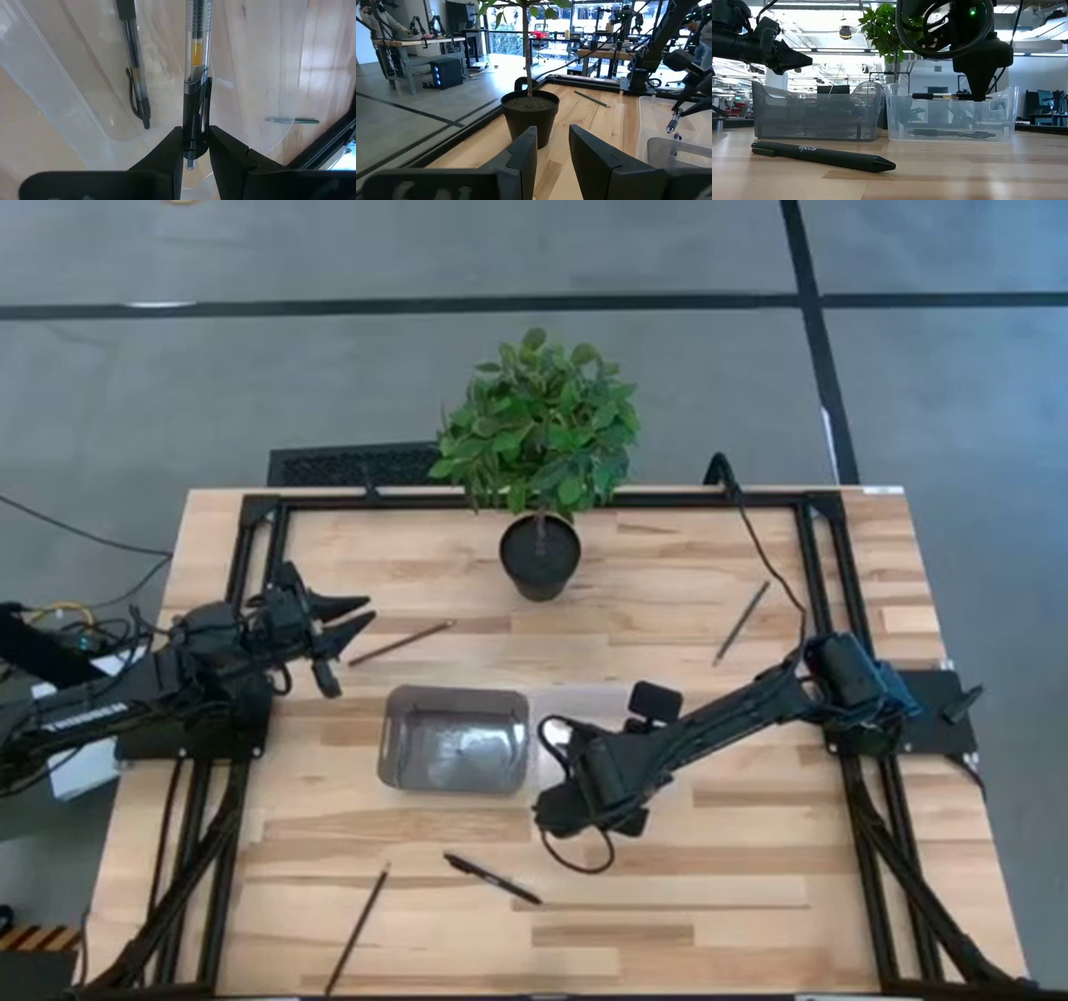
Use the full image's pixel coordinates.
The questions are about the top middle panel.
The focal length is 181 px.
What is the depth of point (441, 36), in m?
3.423
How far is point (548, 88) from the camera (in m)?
0.745
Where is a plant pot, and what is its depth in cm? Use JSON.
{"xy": [529, 114], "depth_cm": 32.3}
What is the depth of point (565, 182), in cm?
29.8
